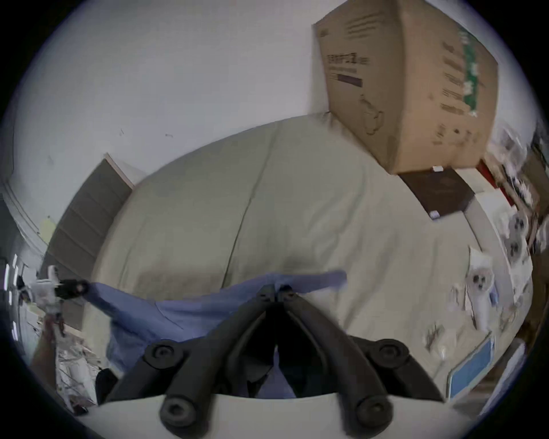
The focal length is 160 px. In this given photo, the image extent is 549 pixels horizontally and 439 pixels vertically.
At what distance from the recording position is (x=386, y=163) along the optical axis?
367 millimetres

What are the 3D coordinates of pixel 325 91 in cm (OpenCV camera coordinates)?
(26.7, -67.0, 64.4)

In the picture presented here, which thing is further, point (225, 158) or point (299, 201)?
point (225, 158)

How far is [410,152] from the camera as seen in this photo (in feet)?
0.99

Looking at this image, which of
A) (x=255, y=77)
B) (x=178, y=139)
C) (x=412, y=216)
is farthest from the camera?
(x=178, y=139)

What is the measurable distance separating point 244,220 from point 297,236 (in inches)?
5.53

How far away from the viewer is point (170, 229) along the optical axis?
45.4 centimetres

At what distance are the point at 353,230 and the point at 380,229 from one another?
5.8 centimetres

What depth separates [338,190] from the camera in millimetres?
370

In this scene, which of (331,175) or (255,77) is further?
(255,77)

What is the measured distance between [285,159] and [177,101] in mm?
716

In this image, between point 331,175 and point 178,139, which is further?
point 178,139

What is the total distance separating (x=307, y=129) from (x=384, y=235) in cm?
54.2

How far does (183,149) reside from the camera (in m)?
0.85

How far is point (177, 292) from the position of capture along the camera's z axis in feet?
1.03

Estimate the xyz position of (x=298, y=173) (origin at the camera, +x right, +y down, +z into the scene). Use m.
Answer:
(0.069, -0.131, 0.444)

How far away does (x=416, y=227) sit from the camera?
257 mm

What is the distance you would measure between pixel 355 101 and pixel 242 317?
0.64 m

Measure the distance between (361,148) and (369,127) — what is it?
76 mm

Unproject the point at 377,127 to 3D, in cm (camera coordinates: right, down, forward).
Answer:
(29.3, -26.1, 35.2)

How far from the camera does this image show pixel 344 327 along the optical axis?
7.97 inches

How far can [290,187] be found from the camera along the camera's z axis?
0.42 m

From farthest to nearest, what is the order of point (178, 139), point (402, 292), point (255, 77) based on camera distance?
point (178, 139)
point (255, 77)
point (402, 292)
